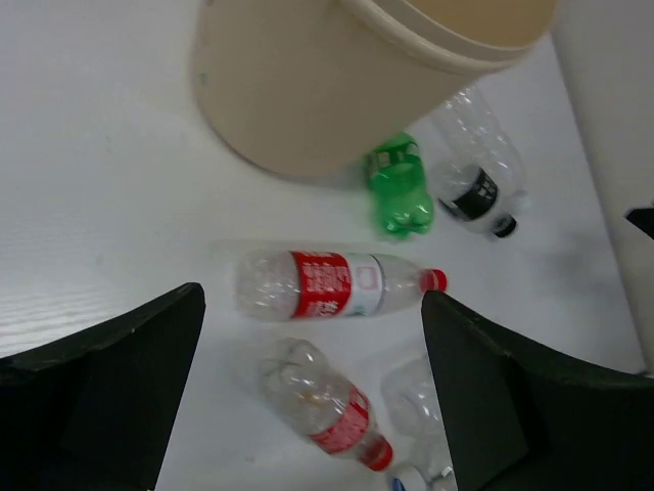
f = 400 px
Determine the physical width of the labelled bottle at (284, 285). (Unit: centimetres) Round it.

~6 cm

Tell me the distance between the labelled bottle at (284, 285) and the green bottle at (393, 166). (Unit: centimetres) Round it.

~19 cm

